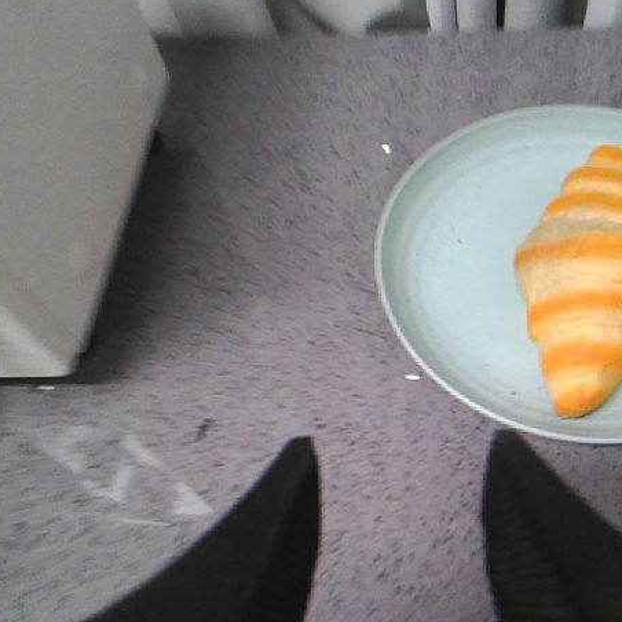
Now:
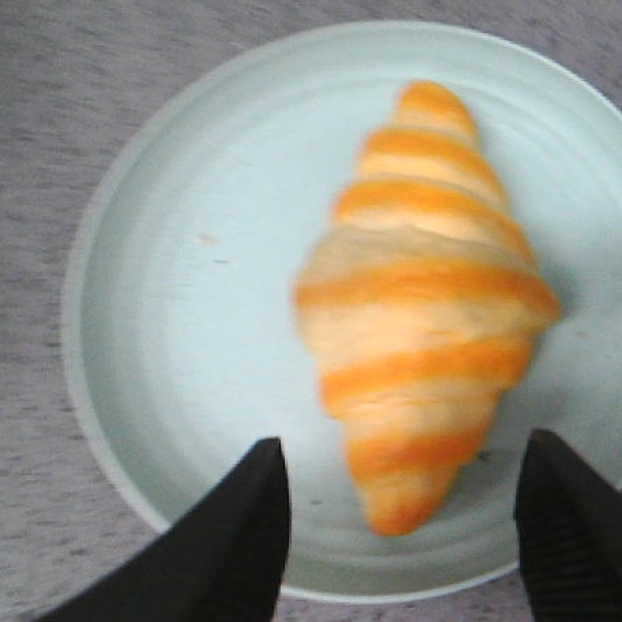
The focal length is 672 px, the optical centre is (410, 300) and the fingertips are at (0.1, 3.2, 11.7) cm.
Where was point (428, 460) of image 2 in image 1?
[603, 362]
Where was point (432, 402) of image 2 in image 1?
[610, 325]
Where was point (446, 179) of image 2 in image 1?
out of view
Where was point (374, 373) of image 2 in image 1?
[573, 301]
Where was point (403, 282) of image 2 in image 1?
[598, 247]
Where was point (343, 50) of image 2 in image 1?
[555, 122]
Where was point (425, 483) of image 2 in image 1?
[599, 378]
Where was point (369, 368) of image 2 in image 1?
[570, 297]
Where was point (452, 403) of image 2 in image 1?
out of view
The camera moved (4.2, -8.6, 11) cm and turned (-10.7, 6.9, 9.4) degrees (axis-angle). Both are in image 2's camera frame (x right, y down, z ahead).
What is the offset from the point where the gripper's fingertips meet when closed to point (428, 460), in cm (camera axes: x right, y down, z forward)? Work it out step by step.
In image 1: (603, 362)
Lens distortion: small
Without the rotation = (603, 362) rotated by (10.7, -6.9, -9.4) degrees = (516, 211)
Parallax in y = 211 - 460 = -249 px
Pixels from centre = 211 - 300 = -89 px
Depth = (focal length · move down - pixels from centre · move ahead) / parallax = (672 · (-8.6) - (-89) · 11) / (-249) = (-5779.2 - (-979)) / (-249) = -4800.2 / (-249) = 19.3 cm
Right of the camera = (x - centre x) · depth / focal length = (428 - 410) · 19.3 / 672 = 0.5 cm
Down from the camera = (y - centre y) · depth / focal length = (460 - 300) · 19.3 / 672 = 4.6 cm
Offset = (right, down, depth) - fingertips = (0.5, 4.6, 19.3) - (0.1, 3.2, 11.7) = (0.4, 1.4, 7.6) cm
Between the fingers? no
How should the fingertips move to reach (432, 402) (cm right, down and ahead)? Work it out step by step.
In image 1: (610, 325)
Lens distortion: small
Without the rotation = (610, 325) rotated by (10.7, -6.9, -9.4) degrees = (518, 174)
Parallax in y = 174 - 402 = -228 px
Pixels from centre = 174 - 300 = -126 px
Depth = (focal length · move down - pixels from centre · move ahead) / parallax = (672 · (-8.6) - (-126) · 11) / (-228) = (-5779.2 - (-1386)) / (-228) = -4393.2 / (-228) = 19.3 cm
Right of the camera = (x - centre x) · depth / focal length = (432 - 410) · 19.3 / 672 = 0.6 cm
Down from the camera = (y - centre y) · depth / focal length = (402 - 300) · 19.3 / 672 = 2.9 cm
Offset = (right, down, depth) - fingertips = (0.6, 2.9, 19.3) - (0.1, 3.2, 11.7) = (0.5, -0.3, 7.6) cm
Between the fingers? no
